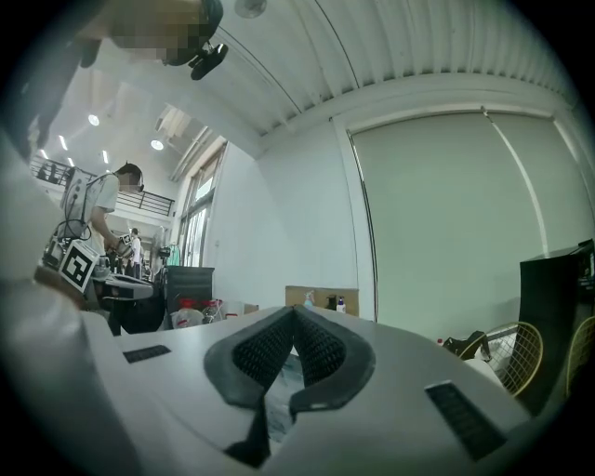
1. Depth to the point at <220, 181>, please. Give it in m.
2.522
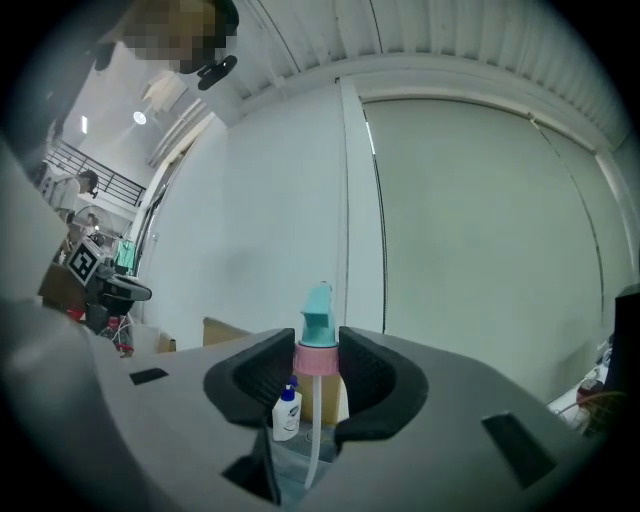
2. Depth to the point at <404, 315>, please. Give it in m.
0.474
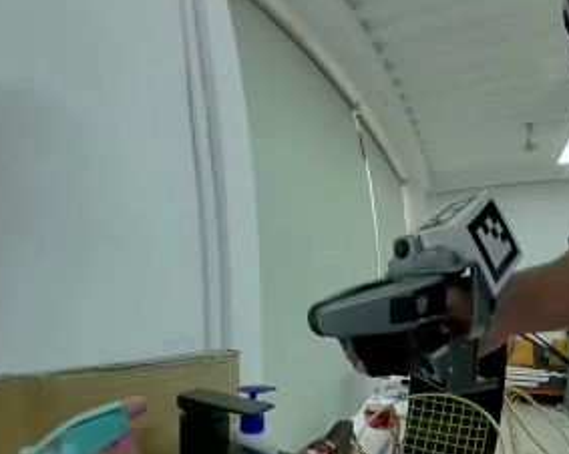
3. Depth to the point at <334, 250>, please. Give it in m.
1.518
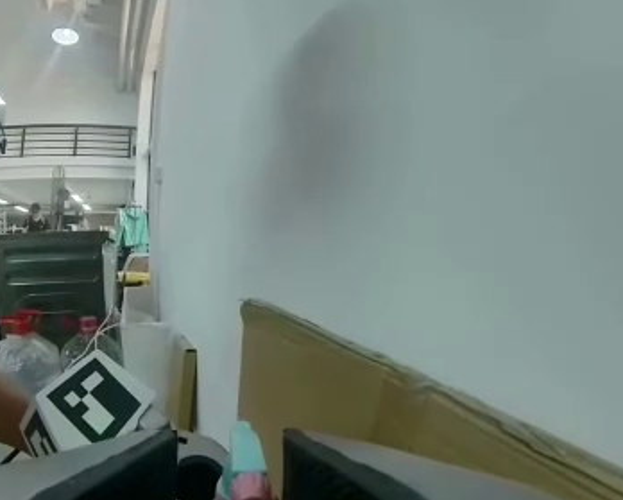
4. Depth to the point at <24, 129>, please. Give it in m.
3.762
